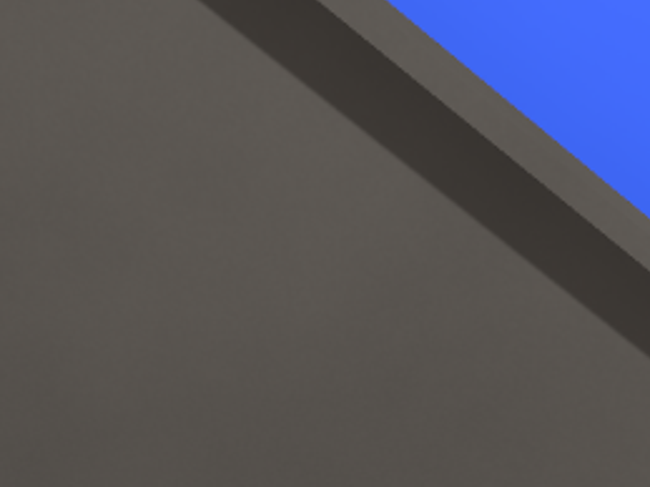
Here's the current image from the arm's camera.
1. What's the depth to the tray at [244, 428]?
14.5 centimeters.
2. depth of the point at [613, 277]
12.7 centimeters.
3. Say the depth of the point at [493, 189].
12.7 centimeters.
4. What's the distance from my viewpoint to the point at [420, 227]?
13.1 centimeters.
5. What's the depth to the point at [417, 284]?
13.3 centimeters.
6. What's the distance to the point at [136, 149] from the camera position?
13.7 centimeters.
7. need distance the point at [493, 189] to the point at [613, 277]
2.0 centimeters.
